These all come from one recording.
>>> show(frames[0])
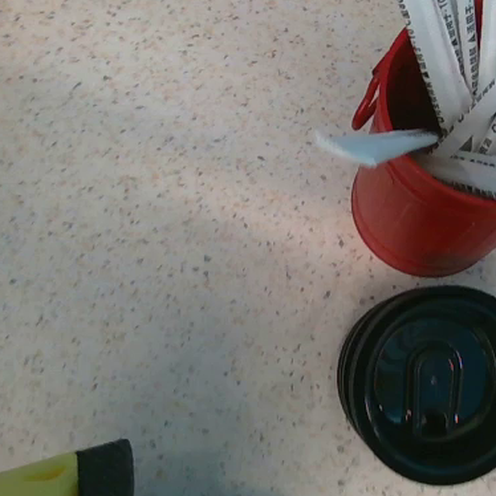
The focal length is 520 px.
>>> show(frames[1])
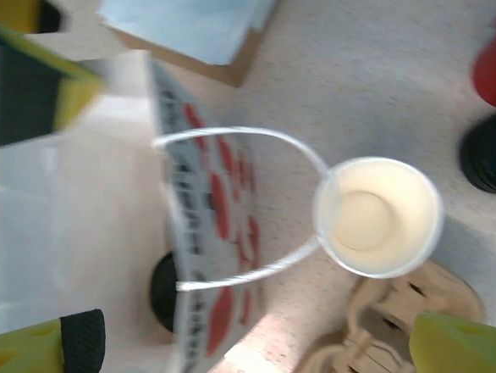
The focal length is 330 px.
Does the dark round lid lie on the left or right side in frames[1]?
Left.
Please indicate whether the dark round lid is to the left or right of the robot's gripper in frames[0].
Right.
